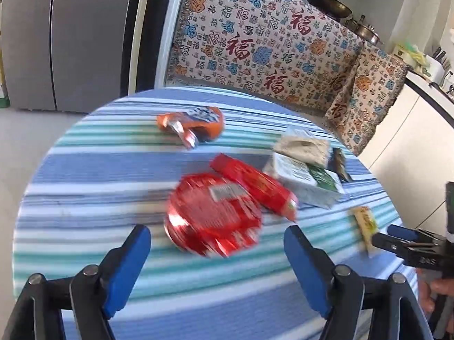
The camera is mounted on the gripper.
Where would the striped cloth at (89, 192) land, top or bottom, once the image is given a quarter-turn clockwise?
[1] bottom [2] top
2
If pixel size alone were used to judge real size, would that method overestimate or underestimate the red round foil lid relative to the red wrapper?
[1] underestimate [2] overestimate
2
